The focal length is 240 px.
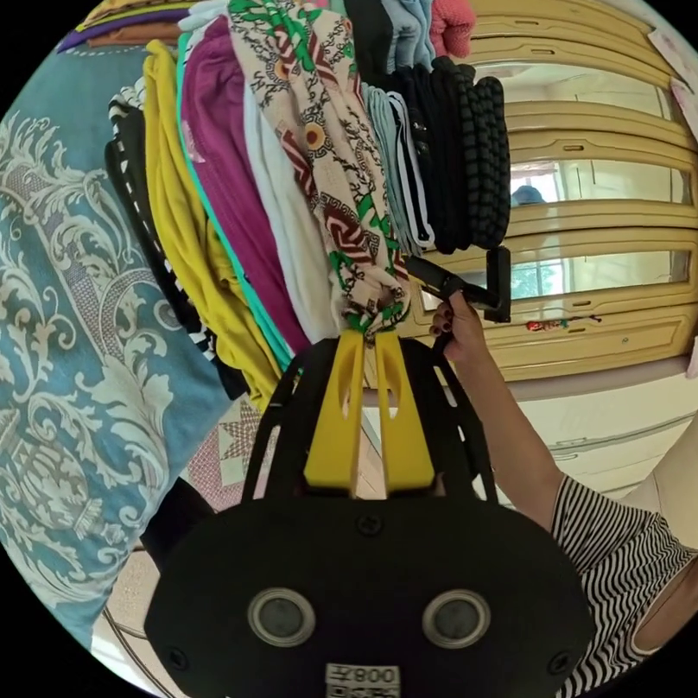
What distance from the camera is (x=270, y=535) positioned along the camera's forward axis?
46 millimetres

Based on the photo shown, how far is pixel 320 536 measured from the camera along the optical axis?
0.151 feet

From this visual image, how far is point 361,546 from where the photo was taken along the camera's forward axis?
0.044 meters

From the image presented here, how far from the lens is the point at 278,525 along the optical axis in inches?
1.90
